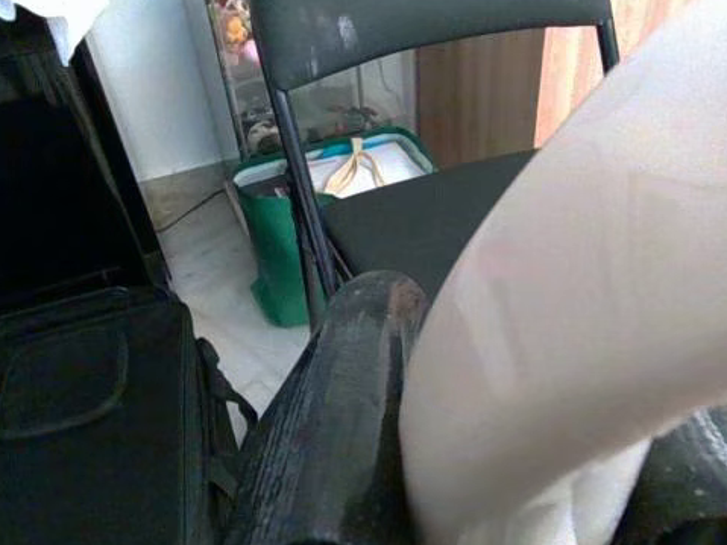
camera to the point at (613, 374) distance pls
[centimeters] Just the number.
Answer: 5.9
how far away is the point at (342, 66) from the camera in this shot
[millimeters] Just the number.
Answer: 653
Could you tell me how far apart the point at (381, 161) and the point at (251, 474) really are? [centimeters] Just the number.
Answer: 109.7
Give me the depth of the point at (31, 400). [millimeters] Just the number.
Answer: 806
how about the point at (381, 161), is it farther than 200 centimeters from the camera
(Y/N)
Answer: N
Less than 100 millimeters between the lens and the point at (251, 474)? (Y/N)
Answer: Y
